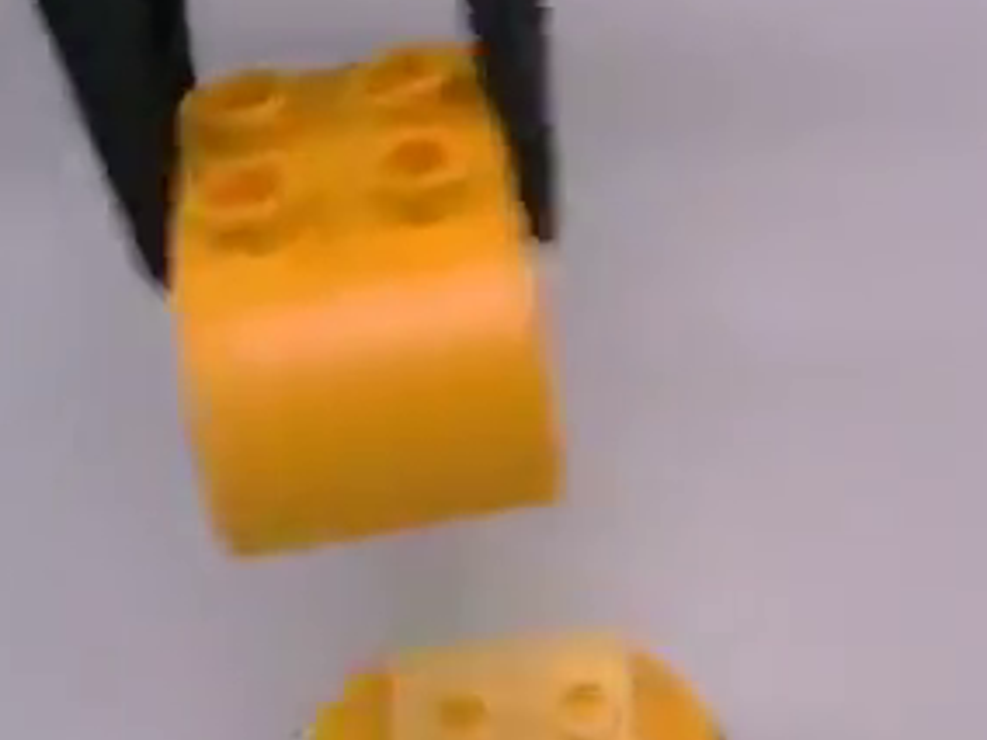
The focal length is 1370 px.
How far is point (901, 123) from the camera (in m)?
0.343
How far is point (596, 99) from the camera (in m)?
0.339
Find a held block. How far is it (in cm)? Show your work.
Position in the image: (359, 307)
Opposite edges: (179, 326), (535, 268)
Size in pixels = √((535 − 179)² + (326 − 268)²) = 361 px
Real size ≈ 3.1 cm
Distance = focal length × real size ÷ size in pixels = 1370 × 3.1 ÷ 361 = 11.8 cm
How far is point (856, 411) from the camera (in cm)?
27.3
